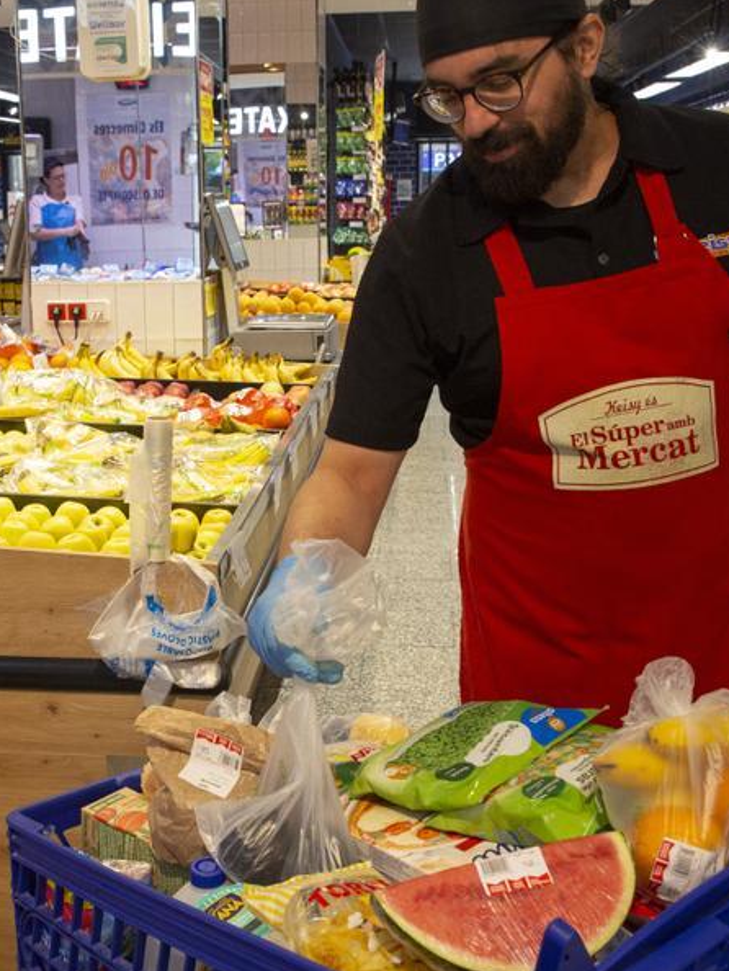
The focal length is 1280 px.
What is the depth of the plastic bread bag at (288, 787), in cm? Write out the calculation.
Edges: (288, 686), (346, 867)
Real size ~ 17.0 cm
Apparent size = sqrt((346 - 288)**2 + (867 - 686)**2) = 190 px
Depth = focal length * real size / apparent size = 1280 * 17.0 / 190 = 114.5 cm
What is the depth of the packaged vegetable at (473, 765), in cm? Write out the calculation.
Edges: (352, 790), (596, 713)
Real size ~ 24.1 cm
Apparent size = sqrt((596 - 352)**2 + (790 - 713)**2) = 256 px
Depth = focal length * real size / apparent size = 1280 * 24.1 / 256 = 120.5 cm
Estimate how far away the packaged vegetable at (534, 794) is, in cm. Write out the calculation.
Edges: (438, 830), (612, 730)
Real size ~ 17.7 cm
Apparent size = sqrt((612 - 438)**2 + (830 - 730)**2) = 201 px
Depth = focal length * real size / apparent size = 1280 * 17.7 / 201 = 112.7 cm
